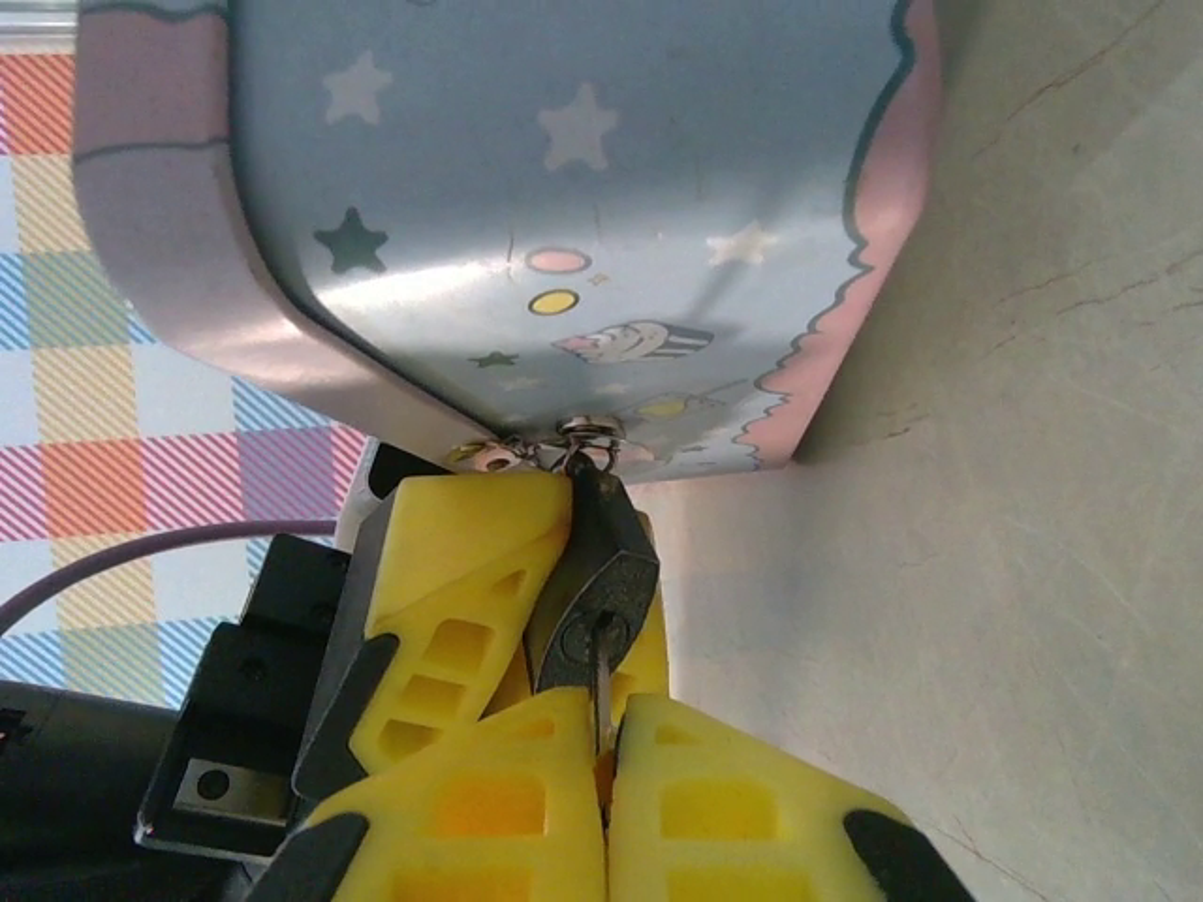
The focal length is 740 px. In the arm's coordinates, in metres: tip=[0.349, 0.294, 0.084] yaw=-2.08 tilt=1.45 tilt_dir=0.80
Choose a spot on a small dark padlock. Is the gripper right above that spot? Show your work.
Small dark padlock: pixel (594, 583)
Spot straight below the gripper: (1118, 690)
Error right in the image ~ -0.022 m
Error up in the image ~ 0.012 m
Image right, in the arm's axes = (cos(yaw), sin(yaw)) = (cos(-2.08), sin(-2.08)) = (-0.487, -0.873)
Image up, in the arm's axes = (-sin(yaw), cos(yaw)) = (0.873, -0.487)
Move = error right * image right + error up * image up = -0.022 * (-0.487, -0.873) + 0.012 * (0.873, -0.487) = (0.021, 0.013) m
New position = tip + move = (0.349, 0.294) + (0.021, 0.013) = (0.370, 0.307) m
Length of the move = sqrt(0.021**2 + 0.013**2) = 0.025 m
Lined up (within 0.02 m)? 0.025 >= 0.02, so no
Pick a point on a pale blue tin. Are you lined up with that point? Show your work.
Pale blue tin: pixel (564, 188)
Spot straight below the gripper: (1118, 690)
Error right in the image ~ 0.013 m, ignoring height (the point only appears left of the landing spot because of the viewpoint)
Error up in the image ~ 0.063 m
Image right, in the arm's axes = (cos(yaw), sin(yaw)) = (cos(-2.08), sin(-2.08)) = (-0.487, -0.873)
Image up, in the arm's axes = (-sin(yaw), cos(yaw)) = (0.873, -0.487)
Move = error right * image right + error up * image up = 0.013 * (-0.487, -0.873) + 0.063 * (0.873, -0.487) = (0.049, -0.042) m
New position = tip + move = (0.349, 0.294) + (0.049, -0.042) = (0.398, 0.252) m
Length of the move = sqrt(0.049**2 + (-0.042)**2) = 0.065 m
Lined up (within 0.02 m)? 0.065 >= 0.02, so no
